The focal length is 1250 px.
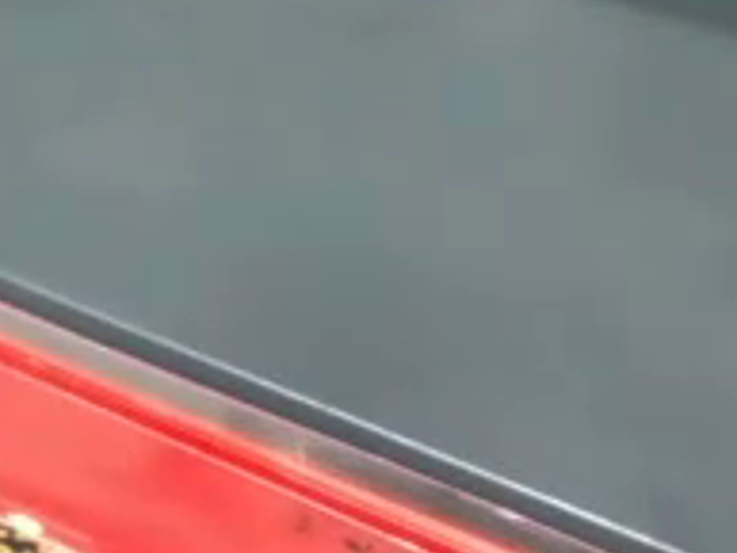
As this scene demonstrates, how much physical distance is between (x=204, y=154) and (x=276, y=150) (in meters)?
0.016

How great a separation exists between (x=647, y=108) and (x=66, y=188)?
134 millimetres

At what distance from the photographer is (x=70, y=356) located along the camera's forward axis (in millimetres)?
257

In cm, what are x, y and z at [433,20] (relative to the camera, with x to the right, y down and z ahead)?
(1.6, -6.2, 31.2)

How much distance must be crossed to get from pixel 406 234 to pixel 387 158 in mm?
23

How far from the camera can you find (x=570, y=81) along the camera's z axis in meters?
0.300

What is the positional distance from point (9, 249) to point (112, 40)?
2.65 inches

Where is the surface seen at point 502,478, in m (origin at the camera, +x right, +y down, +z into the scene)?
(0.025, 0.038, 0.230)

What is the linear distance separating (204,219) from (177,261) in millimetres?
13

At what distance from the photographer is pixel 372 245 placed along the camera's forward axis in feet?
0.867

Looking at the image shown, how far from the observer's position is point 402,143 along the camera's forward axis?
0.284 metres

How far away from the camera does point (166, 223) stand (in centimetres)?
26.5

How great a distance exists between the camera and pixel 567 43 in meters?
0.308

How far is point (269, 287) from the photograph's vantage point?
0.838ft

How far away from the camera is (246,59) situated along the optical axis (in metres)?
0.300

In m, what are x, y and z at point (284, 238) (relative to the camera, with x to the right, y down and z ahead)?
(-0.018, -0.008, 0.264)

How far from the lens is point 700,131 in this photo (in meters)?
0.291
